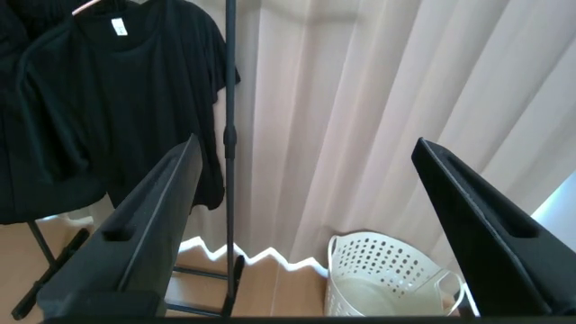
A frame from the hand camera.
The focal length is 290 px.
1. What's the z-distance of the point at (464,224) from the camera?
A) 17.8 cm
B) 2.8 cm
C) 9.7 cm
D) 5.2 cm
C
